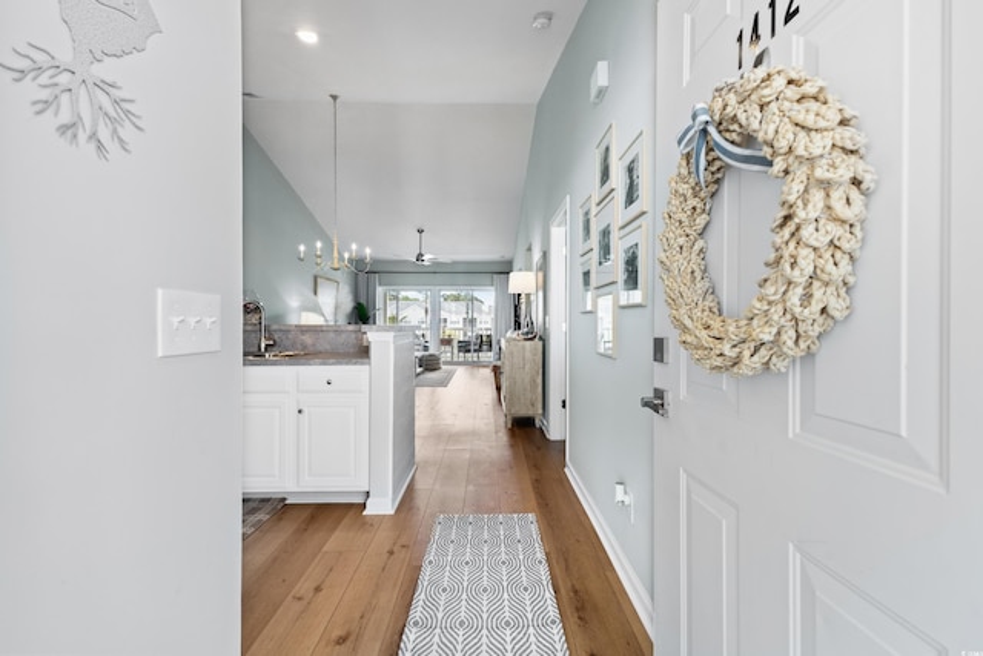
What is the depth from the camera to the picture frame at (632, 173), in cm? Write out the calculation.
Opposite edges: (643, 130), (620, 227)
True size across the view ≈ 40.1 cm
Apparent size = √((643 - 620)² + (227 - 130)²) = 100 px
Focal length ≈ 440 px
Depth = focal length · true size / apparent size = 440 · 40.1 / 100 = 176.4 cm
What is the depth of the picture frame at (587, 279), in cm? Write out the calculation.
Opposite edges: (586, 255), (587, 312)
True size across the view ≈ 33.6 cm
Apparent size = √((587 - 586)² + (312 - 255)²) = 57 px
Depth = focal length · true size / apparent size = 440 · 33.6 / 57 = 259.4 cm
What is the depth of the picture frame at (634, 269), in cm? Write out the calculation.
Opposite edges: (639, 221), (639, 306)
True size across the view ≈ 34.1 cm
Apparent size = 306 - 221 = 85 px
Depth = focal length · true size / apparent size = 440 · 34.1 / 85 = 176.5 cm
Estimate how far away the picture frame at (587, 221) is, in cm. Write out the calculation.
Opposite edges: (586, 198), (585, 253)
True size across the view ≈ 32.7 cm
Apparent size = √((586 - 585)² + (253 - 198)²) = 55 px
Depth = focal length · true size / apparent size = 440 · 32.7 / 55 = 261.6 cm
